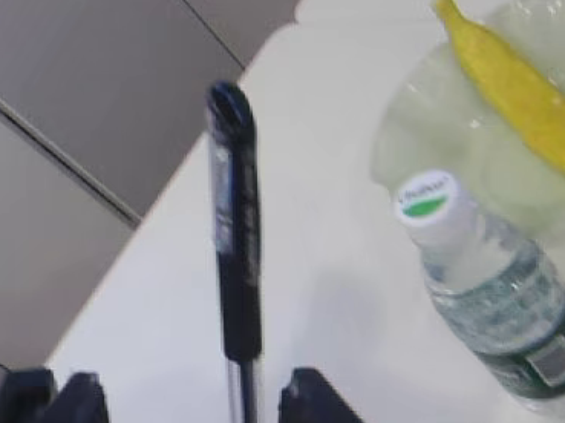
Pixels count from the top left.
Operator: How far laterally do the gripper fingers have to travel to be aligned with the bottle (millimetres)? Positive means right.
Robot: +155
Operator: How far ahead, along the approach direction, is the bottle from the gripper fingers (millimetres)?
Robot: 217
